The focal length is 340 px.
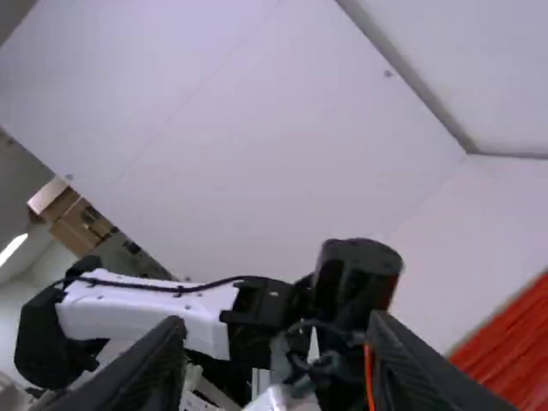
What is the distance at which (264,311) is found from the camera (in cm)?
31.6

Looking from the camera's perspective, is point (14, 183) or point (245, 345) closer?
point (245, 345)

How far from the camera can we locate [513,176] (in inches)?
26.77

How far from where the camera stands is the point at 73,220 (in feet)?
8.311

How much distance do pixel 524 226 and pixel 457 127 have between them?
1.261ft

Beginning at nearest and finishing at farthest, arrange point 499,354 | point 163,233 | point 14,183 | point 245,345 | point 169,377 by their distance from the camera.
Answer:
1. point 169,377
2. point 245,345
3. point 499,354
4. point 163,233
5. point 14,183

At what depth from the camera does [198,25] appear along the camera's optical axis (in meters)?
0.774

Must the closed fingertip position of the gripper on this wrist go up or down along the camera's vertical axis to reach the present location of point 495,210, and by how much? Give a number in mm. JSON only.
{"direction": "up", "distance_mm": 33}

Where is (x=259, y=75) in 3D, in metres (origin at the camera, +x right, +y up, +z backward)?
(-0.037, 0.321, -0.805)

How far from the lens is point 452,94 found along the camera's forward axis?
0.775 m

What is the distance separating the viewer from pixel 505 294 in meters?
0.496

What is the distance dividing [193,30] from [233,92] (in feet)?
0.545

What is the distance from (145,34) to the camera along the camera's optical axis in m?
0.772

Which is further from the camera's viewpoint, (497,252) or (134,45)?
(134,45)

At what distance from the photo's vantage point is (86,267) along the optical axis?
38.0 cm

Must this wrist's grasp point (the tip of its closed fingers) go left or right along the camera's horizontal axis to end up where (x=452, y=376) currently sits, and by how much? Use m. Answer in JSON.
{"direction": "right", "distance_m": 0.031}

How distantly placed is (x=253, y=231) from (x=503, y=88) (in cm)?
61.7

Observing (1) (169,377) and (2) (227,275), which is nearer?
(1) (169,377)

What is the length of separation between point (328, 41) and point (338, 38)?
2.6cm

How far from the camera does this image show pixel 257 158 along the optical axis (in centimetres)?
84.3

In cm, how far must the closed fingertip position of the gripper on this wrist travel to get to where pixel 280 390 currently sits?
13.8

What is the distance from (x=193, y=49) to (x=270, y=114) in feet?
0.762

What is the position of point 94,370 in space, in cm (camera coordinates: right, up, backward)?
(-20.2, -18.0, -37.3)

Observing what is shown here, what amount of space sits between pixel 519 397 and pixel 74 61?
101.6 centimetres

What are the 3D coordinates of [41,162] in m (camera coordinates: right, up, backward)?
(-0.581, 0.117, -0.827)

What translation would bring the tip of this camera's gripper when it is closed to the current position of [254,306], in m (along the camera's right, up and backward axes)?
(-0.020, -0.059, -0.227)

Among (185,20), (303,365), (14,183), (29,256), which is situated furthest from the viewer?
(29,256)
